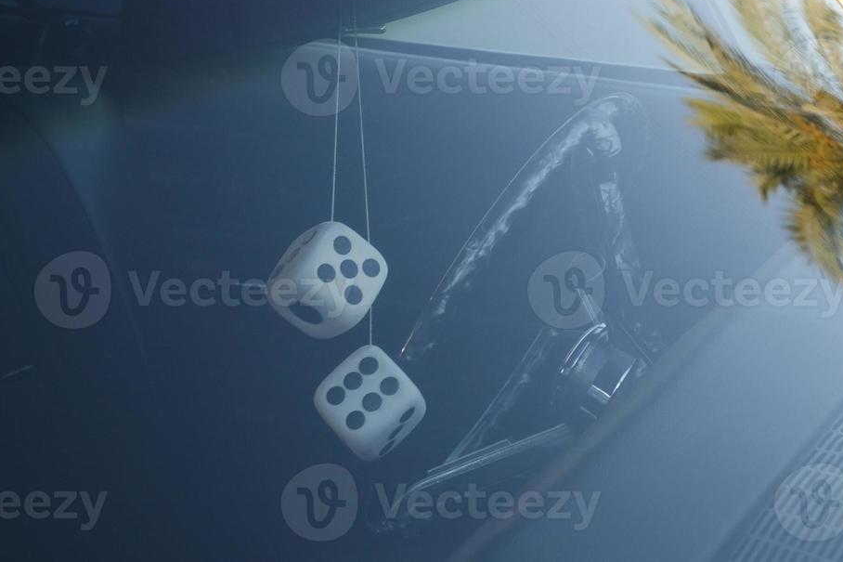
If I'm looking through this camera, how far away is the steering wheel (m)?
1.40 m.
camera to the dice with black dots @ [326, 280] distance pls
Measure in m.
1.35 m.
Give me the range from the camera to the spot at [566, 96]. Measure in m.
1.55 m.
distance camera the spot at [550, 258]
Measure in m.
1.43 m.
How far is the spot at [566, 96] away from the dice with black dots @ [326, 280] (m)?
0.28 m.
How far is the spot at [552, 53] from me, looking through this camera (m)?
1.56 m.
